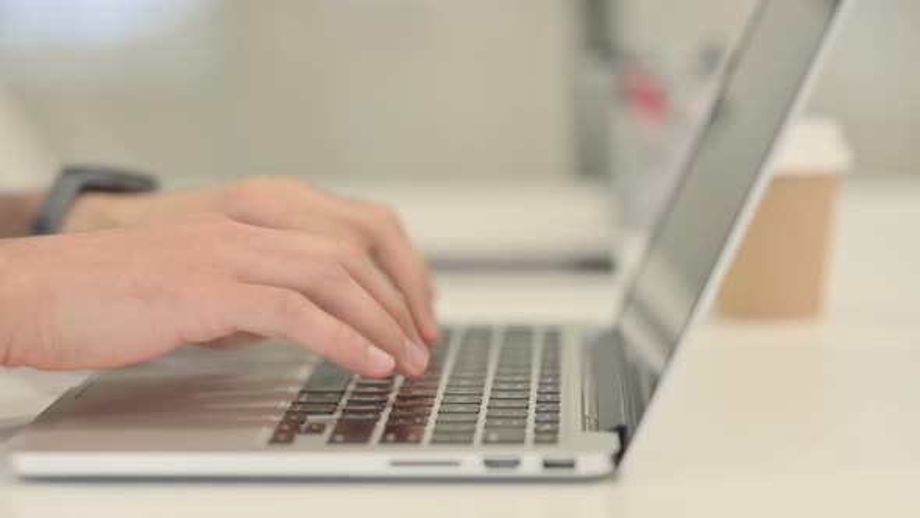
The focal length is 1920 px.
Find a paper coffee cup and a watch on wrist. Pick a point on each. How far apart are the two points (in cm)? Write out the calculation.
Paper coffee cup: at (791, 230), depth ≈ 90.7 cm
Watch on wrist: at (81, 184), depth ≈ 95.0 cm
Gap across the image ≈ 34.4 cm
Depth gap = 95.0 - 90.7 = 4.3 cm
Straight-line distance = √(gap across the image² + depth gap²) = √(34.4² + 4.3²) = 34.7 cm
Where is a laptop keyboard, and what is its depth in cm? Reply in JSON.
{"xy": [442, 398], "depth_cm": 75.7}
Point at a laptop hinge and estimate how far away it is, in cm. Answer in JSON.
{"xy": [610, 389], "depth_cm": 77.1}
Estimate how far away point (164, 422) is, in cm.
73.4
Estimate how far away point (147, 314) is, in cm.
72.6
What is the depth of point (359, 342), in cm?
73.6
